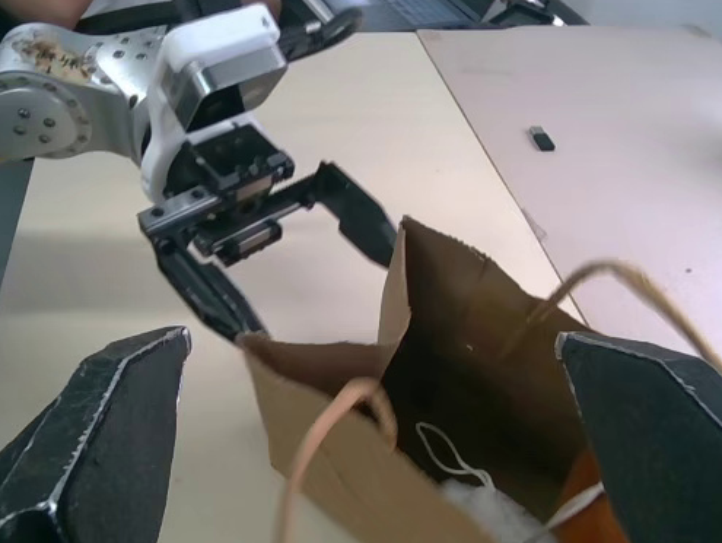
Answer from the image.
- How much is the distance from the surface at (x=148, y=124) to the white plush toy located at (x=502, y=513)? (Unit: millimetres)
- 239 millimetres
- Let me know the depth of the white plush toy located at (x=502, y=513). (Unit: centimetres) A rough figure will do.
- 27 centimetres
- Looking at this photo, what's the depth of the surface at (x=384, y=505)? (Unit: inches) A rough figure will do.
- 9 inches
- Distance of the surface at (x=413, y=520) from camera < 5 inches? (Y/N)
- N
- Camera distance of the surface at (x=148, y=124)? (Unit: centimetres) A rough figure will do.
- 26 centimetres
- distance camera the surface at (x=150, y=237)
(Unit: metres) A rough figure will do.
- 0.22 metres
